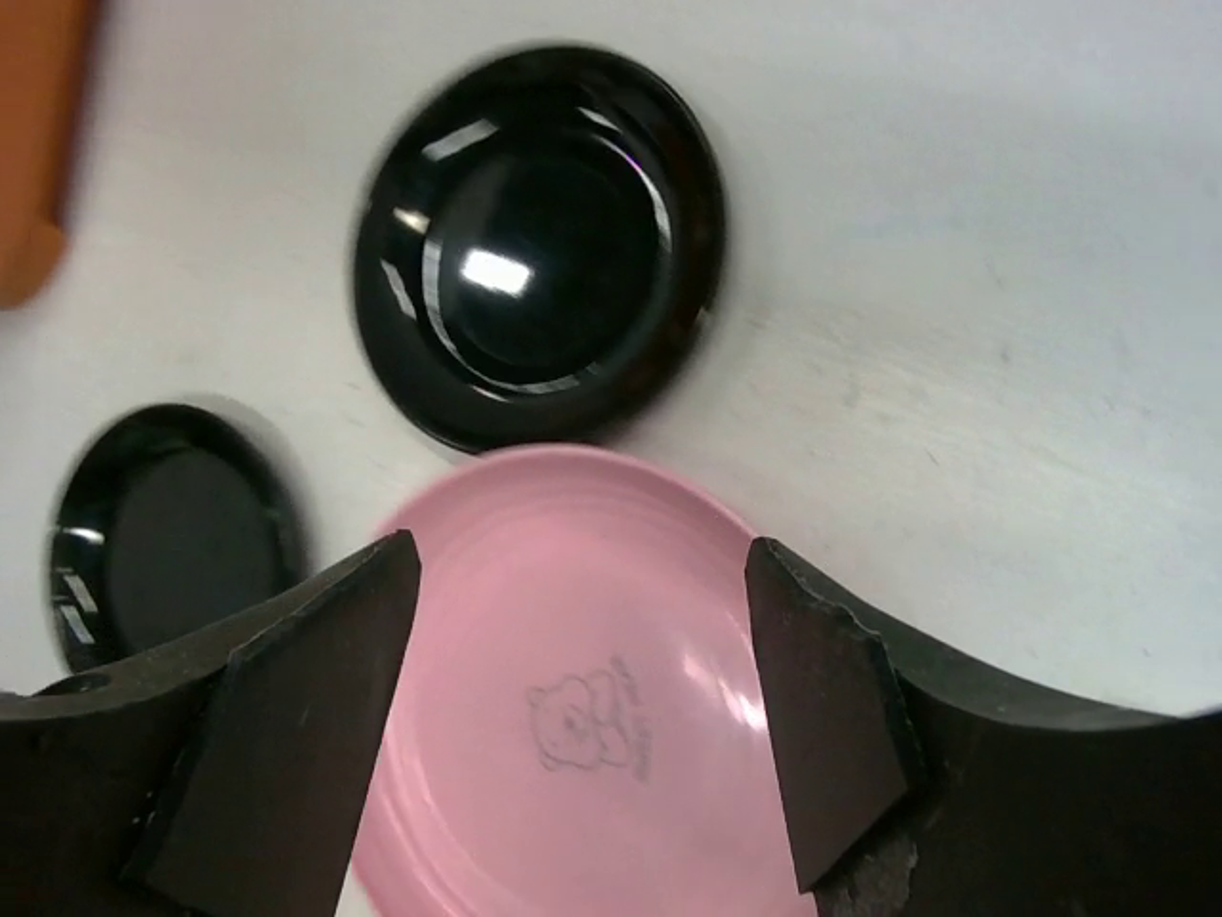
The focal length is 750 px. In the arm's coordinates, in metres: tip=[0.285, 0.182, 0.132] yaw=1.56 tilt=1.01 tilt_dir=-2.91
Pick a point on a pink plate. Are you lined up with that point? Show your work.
Pink plate: pixel (575, 765)
Spot straight below the gripper: (714, 543)
Error right in the image ≈ -0.052 m
Error up in the image ≈ -0.082 m
Image right, in the arm's axes = (cos(yaw), sin(yaw)) = (cos(1.56), sin(1.56)) = (0.011, 1.000)
Image up, in the arm's axes = (-sin(yaw), cos(yaw)) = (-1.000, 0.011)
Move = error right × image right + error up × image up = -0.052 × (0.011, 1.000) + (-0.082) × (-1.000, 0.011) = (0.081, -0.053) m
New position = tip + move = (0.285, 0.182) + (0.081, -0.053) = (0.366, 0.129) m
Length of the move = √(0.081² + (-0.053)²) = 0.097 m
Lined up (within 0.02 m)? 0.097 ≥ 0.02, so no
